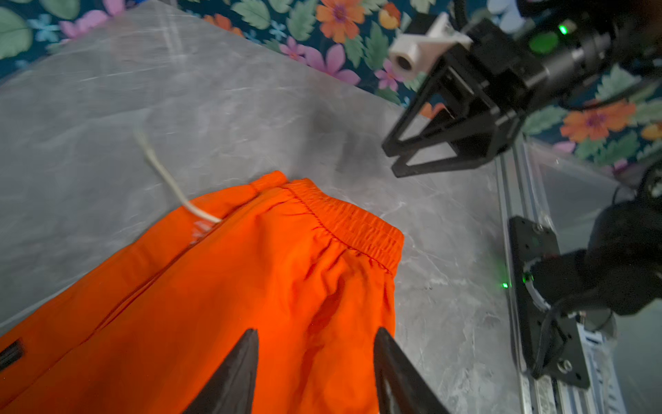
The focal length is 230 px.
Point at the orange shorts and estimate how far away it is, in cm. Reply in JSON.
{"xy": [290, 270], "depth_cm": 23.9}
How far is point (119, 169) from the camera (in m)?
0.27
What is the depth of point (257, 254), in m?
0.24
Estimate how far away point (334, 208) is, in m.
0.27
